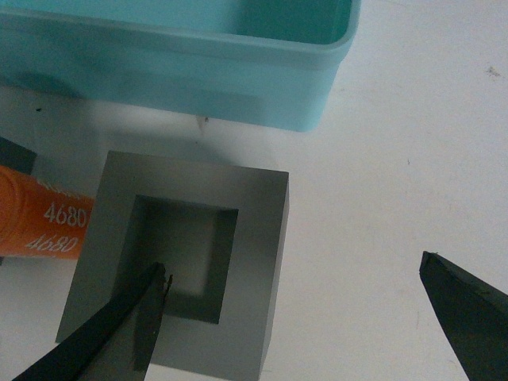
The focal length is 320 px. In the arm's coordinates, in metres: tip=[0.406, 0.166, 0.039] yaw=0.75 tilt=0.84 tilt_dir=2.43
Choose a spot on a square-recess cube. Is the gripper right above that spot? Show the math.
Square-recess cube: at (250, 254)
Spot straight below the gripper: (282, 273)
Offset right in the image ≈ -0.014 m
Offset up in the image ≈ 0.009 m
Image right, in the arm's axes = (cos(yaw), sin(yaw)) = (cos(0.75), sin(0.75)) = (0.732, 0.682)
Image up, in the arm's axes = (-sin(yaw), cos(yaw)) = (-0.682, 0.732)
Move = offset right · image right + offset up · image up = -0.014 · (0.732, 0.682) + 0.009 · (-0.682, 0.732) = (-0.016, -0.003) m
Target = tip + move = (0.406, 0.166) + (-0.016, -0.003) = (0.390, 0.163) m
Distance to move = √((-0.016)² + (-0.003)²) = 0.016 m
Lined up (within 0.02 m)? 0.016 < 0.02, so yes
